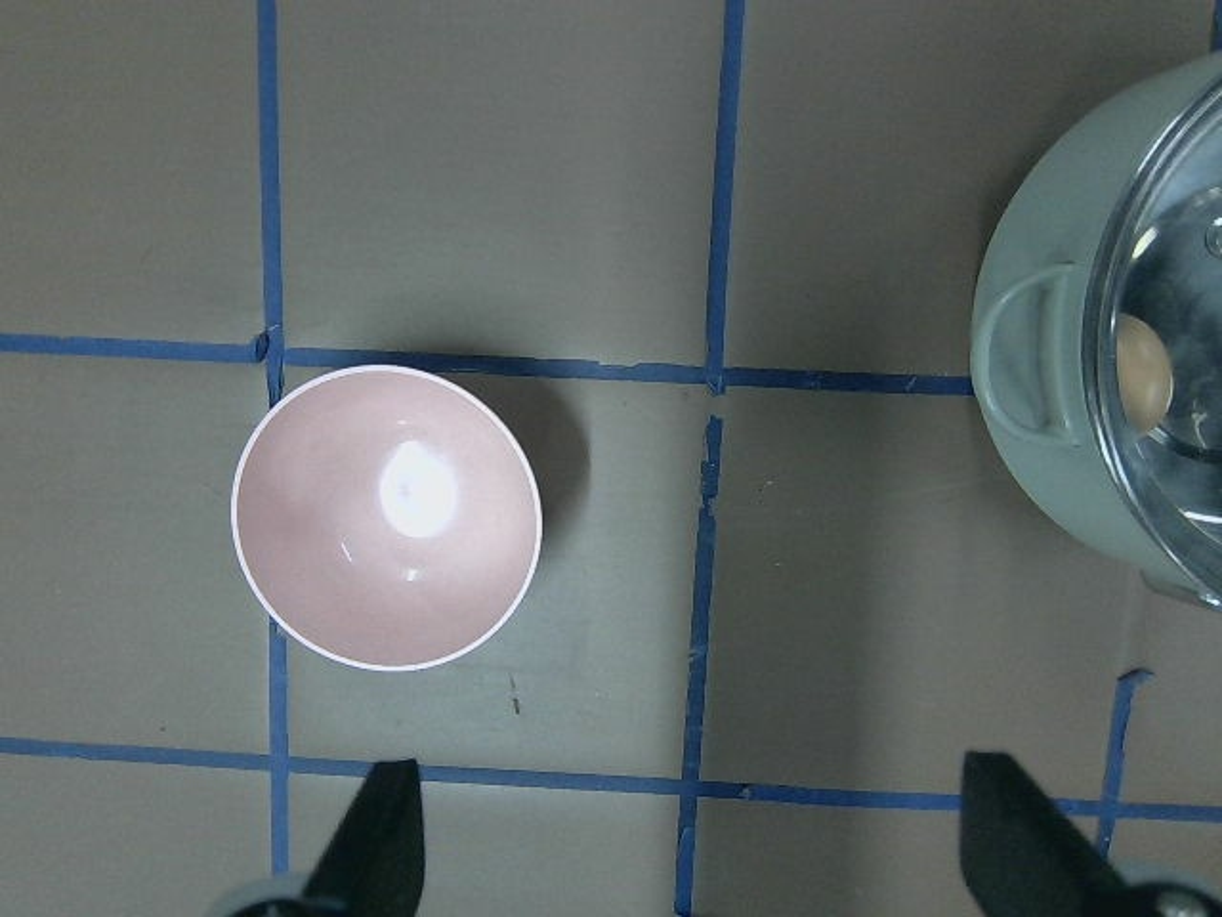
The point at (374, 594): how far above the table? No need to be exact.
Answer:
3 centimetres
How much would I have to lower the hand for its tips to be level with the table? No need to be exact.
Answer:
33 centimetres
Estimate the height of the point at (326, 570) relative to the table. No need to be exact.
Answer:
3 centimetres
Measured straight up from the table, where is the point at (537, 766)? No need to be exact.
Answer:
0 centimetres
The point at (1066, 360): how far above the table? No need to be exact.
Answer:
12 centimetres
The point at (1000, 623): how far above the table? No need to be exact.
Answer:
0 centimetres
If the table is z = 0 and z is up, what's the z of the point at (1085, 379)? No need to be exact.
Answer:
13 centimetres
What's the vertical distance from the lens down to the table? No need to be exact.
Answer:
48 centimetres
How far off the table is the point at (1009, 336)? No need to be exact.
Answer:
11 centimetres
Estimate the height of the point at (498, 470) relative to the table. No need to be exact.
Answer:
2 centimetres
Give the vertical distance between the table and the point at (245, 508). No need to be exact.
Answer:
7 centimetres
